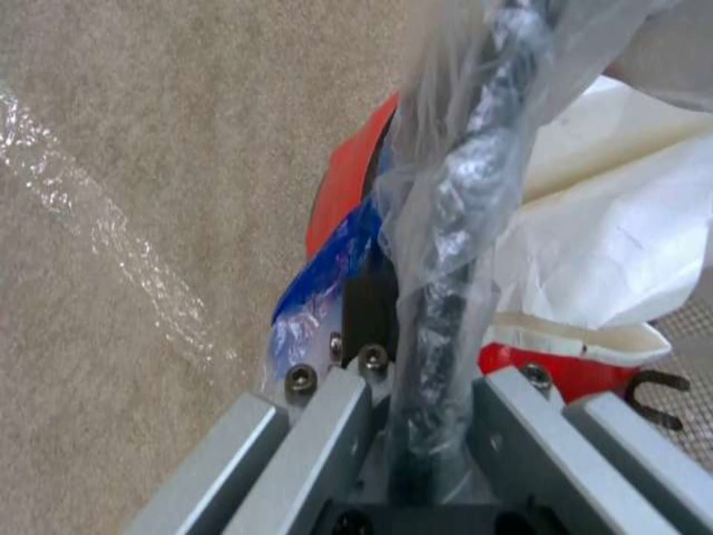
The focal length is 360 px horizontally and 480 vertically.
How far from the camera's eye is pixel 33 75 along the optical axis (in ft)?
1.18

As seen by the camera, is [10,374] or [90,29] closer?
[10,374]

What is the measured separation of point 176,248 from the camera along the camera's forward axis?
38.3 cm

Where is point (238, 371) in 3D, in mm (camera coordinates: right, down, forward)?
(-127, 87, 391)

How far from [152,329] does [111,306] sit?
0.04 meters

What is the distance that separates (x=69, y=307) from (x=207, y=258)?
0.13 metres

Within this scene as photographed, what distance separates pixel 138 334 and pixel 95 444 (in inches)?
3.42

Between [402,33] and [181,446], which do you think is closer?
[181,446]

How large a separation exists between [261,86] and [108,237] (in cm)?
20.3

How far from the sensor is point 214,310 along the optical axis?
0.39 m

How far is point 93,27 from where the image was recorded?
37.9 cm

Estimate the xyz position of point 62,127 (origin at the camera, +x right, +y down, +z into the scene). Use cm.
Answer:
(-29.7, -10.4, 36.2)

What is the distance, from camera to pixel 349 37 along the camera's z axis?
45.9 centimetres

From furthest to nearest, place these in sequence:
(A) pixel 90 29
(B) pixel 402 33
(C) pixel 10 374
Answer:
(B) pixel 402 33
(A) pixel 90 29
(C) pixel 10 374

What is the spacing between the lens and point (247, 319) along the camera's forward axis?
39.8cm

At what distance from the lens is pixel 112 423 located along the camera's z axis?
1.161 ft

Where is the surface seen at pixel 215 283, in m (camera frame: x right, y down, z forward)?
(-0.152, 0.015, 0.391)

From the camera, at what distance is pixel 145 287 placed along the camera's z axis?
37.2cm

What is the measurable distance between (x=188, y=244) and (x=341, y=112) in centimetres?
21.3

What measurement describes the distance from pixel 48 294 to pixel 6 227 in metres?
0.06

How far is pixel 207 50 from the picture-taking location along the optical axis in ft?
1.34

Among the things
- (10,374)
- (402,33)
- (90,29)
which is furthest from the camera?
(402,33)
